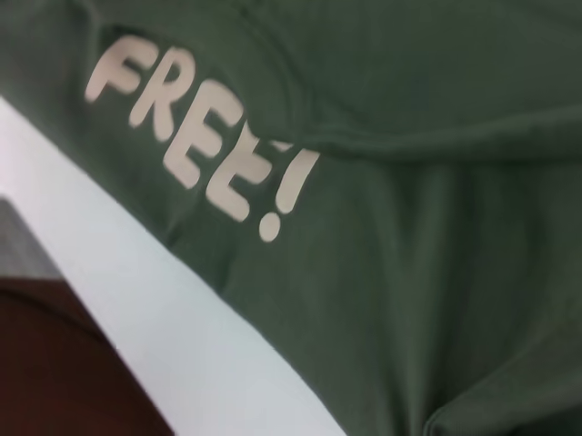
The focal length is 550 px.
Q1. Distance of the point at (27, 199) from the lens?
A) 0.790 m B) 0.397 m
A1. B) 0.397 m

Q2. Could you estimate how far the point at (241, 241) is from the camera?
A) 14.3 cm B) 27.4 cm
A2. B) 27.4 cm

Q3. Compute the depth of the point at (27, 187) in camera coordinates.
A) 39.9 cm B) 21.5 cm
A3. A) 39.9 cm

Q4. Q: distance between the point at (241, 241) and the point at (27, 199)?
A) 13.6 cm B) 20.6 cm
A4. B) 20.6 cm

